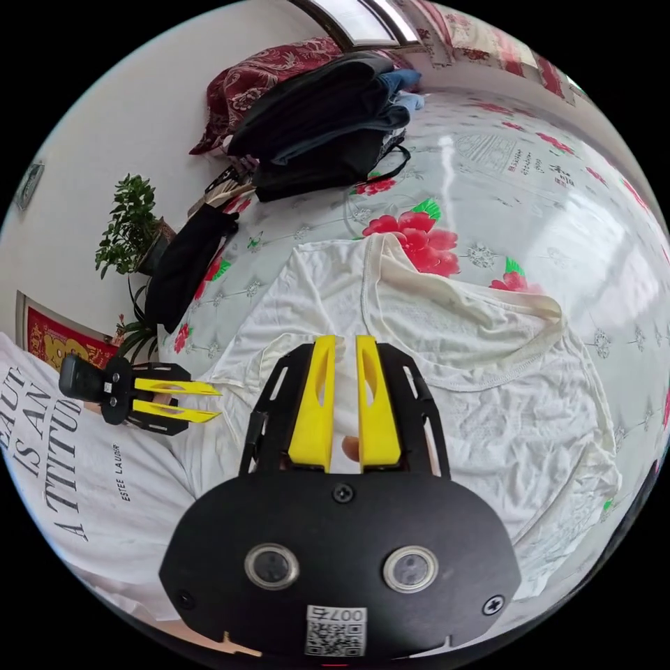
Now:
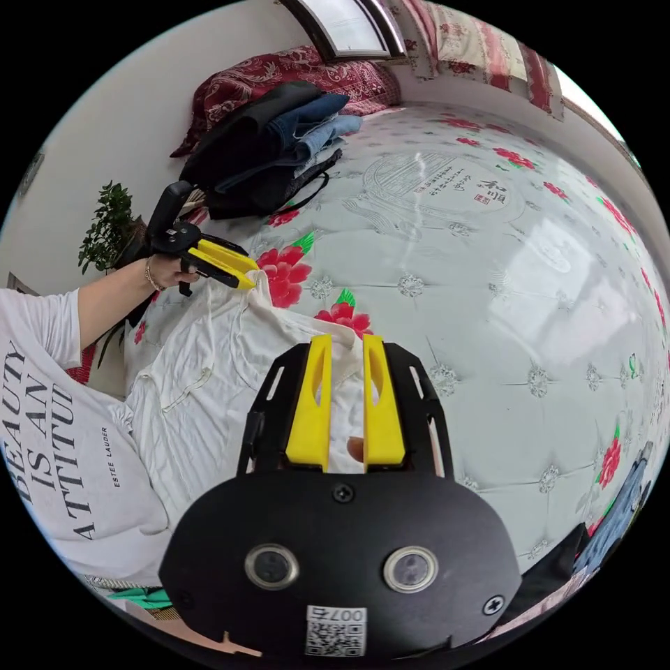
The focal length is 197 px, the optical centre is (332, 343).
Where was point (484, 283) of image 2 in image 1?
out of view
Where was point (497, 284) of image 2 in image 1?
out of view
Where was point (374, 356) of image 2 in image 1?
moved
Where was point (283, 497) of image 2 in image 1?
on the gripper
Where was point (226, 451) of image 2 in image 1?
hidden
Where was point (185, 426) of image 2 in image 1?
hidden
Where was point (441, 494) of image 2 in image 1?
on the gripper
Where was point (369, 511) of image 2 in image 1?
on the gripper
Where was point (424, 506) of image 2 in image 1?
on the gripper
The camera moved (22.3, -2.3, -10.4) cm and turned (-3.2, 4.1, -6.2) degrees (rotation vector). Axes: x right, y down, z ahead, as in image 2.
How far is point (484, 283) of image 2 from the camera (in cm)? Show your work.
In image 1: out of view, so can't triangulate
Depth by eye ~ 21.9 cm
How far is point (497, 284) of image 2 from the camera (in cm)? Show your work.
In image 1: out of view, so can't triangulate
Depth by eye ~ 21.2 cm
